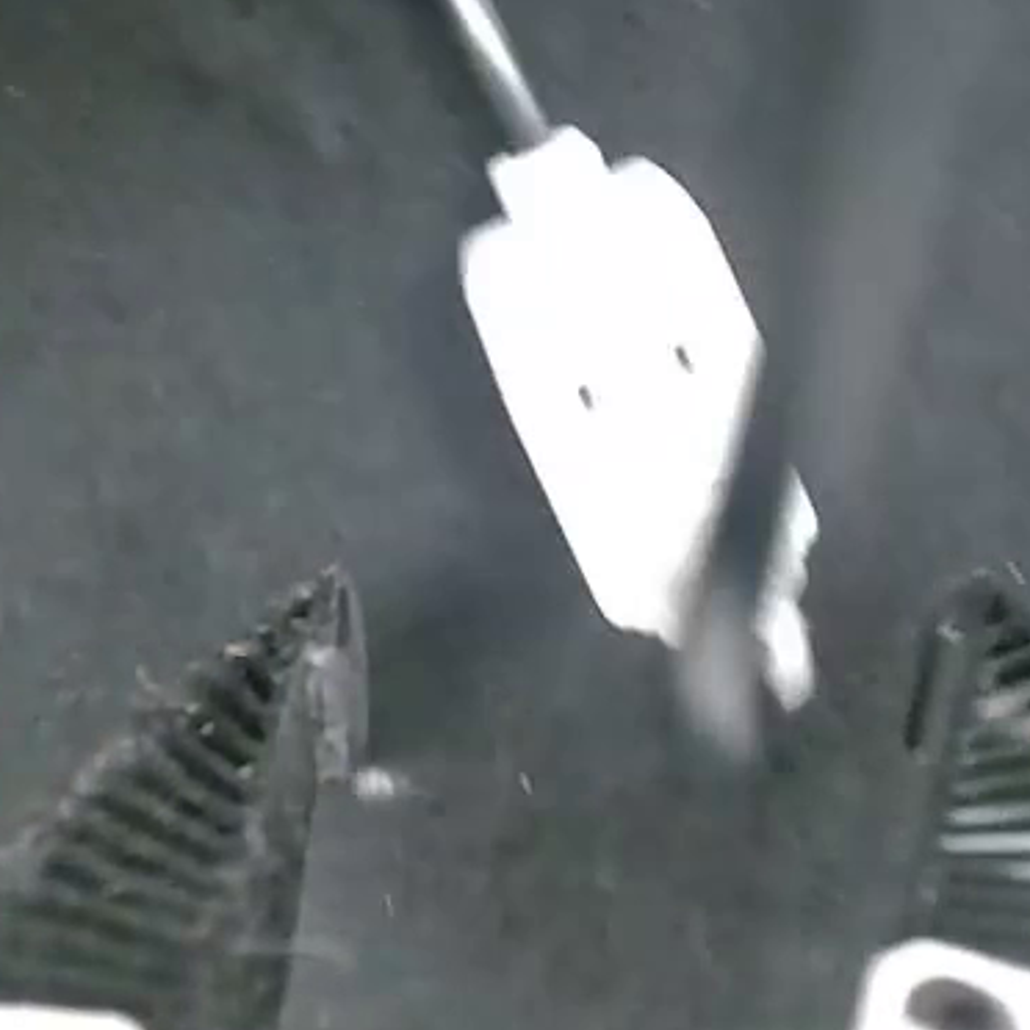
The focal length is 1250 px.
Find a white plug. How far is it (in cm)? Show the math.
Pixel: (616, 325)
Opposite edges: (519, 430), (753, 324)
Apparent size = √((753 - 519)² + (430 - 324)²) = 257 px
Physical size ≈ 3.3 cm
Depth = focal length · physical size / apparent size = 1250 · 3.3 / 257 = 16.1 cm
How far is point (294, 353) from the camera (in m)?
0.159
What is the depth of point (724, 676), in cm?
18.3
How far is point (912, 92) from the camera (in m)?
0.150
